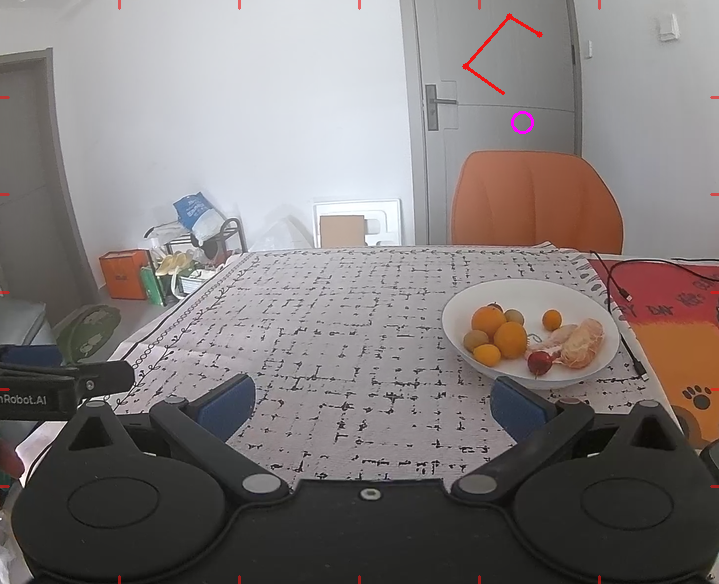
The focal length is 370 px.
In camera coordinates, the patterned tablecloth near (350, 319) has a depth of 0.47 m.
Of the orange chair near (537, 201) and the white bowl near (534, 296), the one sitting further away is the orange chair.
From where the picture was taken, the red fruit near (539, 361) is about 0.33 m away.
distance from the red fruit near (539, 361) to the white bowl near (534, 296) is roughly 0.13 m
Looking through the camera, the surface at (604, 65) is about 1.08 m away.
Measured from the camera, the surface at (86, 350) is 1.76 m away.
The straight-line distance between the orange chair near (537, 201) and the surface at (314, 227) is 1.35 m.
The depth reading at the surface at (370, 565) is 0.04 m.
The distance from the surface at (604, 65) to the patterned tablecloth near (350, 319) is 1.57 m.
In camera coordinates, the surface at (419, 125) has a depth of 1.65 m.
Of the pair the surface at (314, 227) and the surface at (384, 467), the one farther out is the surface at (314, 227).
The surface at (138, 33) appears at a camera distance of 1.58 m.
